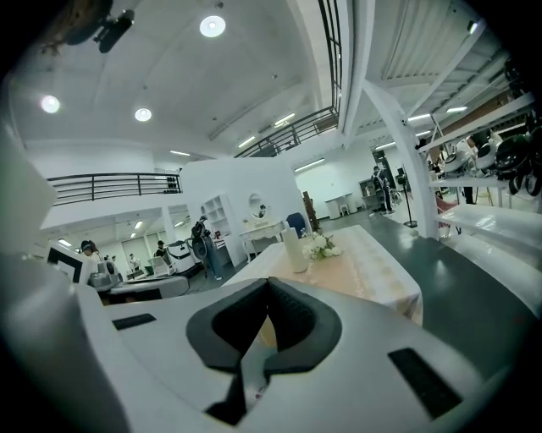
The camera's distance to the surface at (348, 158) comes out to 4.2 m.
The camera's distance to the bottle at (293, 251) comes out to 0.5 m.
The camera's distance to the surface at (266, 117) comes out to 5.9 m.
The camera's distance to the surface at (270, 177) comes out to 2.9 m.
